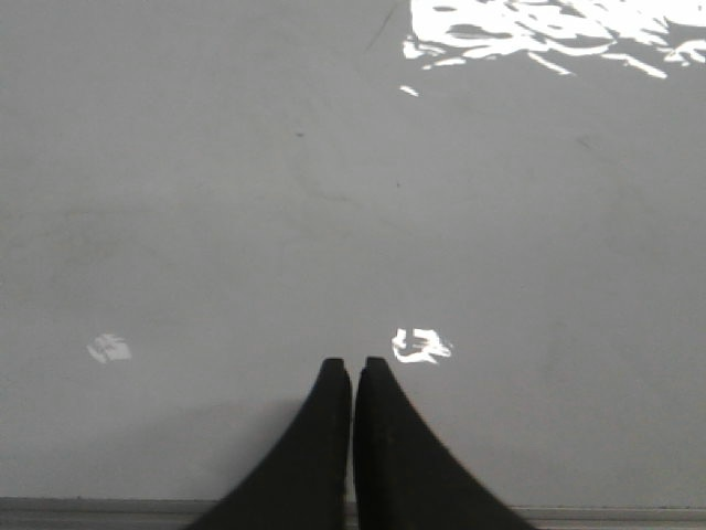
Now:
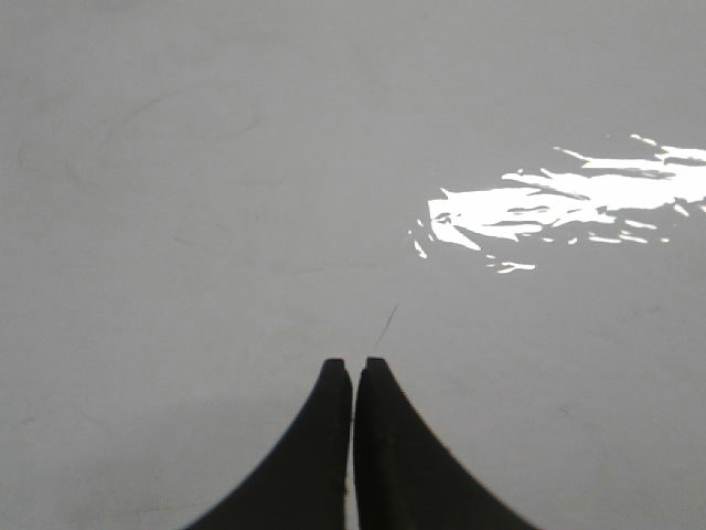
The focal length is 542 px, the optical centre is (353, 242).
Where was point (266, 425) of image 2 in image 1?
[223, 131]
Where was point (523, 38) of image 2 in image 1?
out of view
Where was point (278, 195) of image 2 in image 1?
out of view
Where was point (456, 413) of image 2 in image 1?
[454, 139]
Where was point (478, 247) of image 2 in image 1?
out of view
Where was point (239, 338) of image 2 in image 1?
[192, 22]
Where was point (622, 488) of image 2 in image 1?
[629, 233]
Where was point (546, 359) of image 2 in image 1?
[574, 86]
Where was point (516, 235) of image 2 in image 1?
out of view
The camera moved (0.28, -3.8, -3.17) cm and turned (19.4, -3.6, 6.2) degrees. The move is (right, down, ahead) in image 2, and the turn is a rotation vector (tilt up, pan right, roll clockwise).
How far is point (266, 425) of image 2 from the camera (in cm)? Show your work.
Same point in image 1: (223, 131)
Lens distortion: small
Without the rotation = (223, 131) rotated by (-19.4, 3.6, -6.2) degrees = (258, 329)
Disparity in y = 329 - 425 = -96 px
Pixels from centre = 329 - 242 = 87 px
Depth = (focal length * move down - pixels from centre * move ahead) / disparity = (542 * (-3.8) - 87 * (-3.17)) / (-96) = (-2059.6 - (-275.79)) / (-96) = -1783.81 / (-96) = 18.6 cm
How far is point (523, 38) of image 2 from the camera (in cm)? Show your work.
Same point in image 1: out of view, so can't triangulate
Depth ≈ 24.8 cm
